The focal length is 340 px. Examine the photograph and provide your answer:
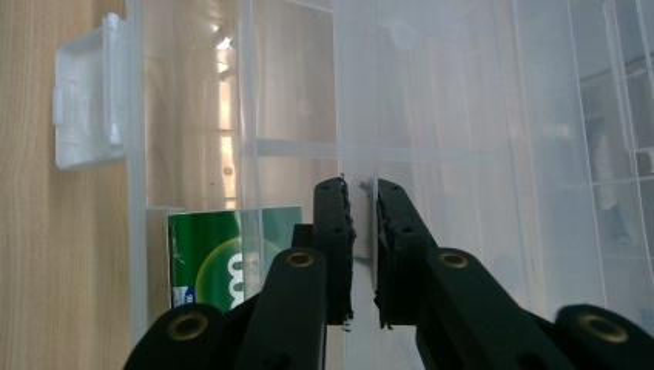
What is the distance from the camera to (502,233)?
0.757 feet

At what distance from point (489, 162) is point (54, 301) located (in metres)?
0.292

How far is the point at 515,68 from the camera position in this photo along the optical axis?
24.4cm

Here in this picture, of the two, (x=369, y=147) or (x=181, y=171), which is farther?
(x=181, y=171)

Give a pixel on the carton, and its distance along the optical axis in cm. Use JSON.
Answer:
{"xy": [207, 247], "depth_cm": 17.3}

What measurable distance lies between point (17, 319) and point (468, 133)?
0.976 ft

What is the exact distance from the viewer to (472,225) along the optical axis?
22.0cm

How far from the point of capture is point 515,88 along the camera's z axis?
24.3 cm

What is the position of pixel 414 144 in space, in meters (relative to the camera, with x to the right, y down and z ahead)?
(0.053, -0.025, 0.203)

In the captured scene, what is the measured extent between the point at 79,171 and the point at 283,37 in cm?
16.9

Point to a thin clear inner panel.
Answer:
(369,93)

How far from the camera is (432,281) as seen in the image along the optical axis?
67 millimetres

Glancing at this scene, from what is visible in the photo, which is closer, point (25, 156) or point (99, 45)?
point (99, 45)

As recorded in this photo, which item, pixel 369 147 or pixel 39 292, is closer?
pixel 369 147

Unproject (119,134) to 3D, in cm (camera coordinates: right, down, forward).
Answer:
(-9.2, -2.2, 14.8)

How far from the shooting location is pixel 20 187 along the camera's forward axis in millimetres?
203

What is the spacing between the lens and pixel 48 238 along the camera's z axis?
20.6 centimetres

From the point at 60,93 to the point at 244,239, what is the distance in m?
0.123

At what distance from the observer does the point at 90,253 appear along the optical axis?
216 mm
